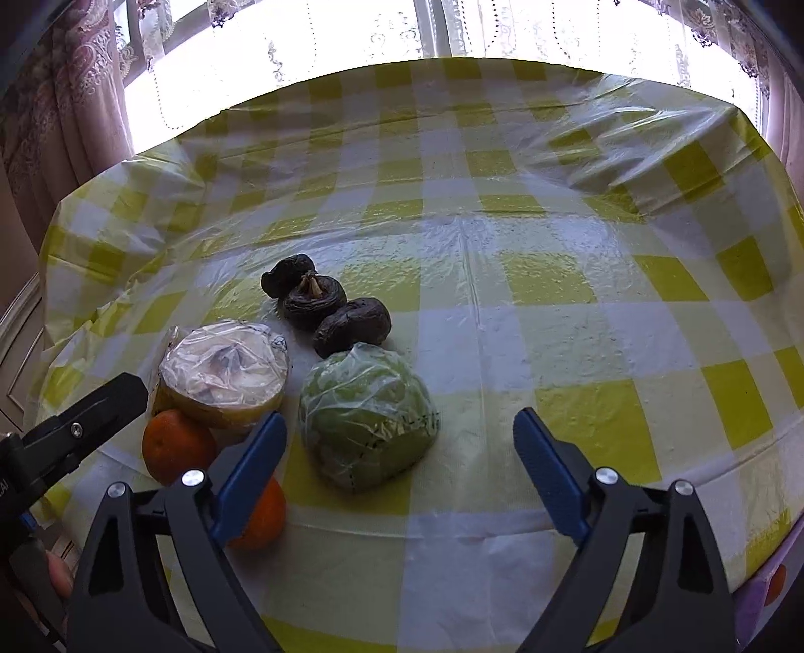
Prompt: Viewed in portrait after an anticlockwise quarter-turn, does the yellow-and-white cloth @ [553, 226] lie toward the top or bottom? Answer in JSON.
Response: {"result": "top"}

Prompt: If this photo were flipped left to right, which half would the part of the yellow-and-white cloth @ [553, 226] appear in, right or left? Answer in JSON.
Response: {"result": "left"}

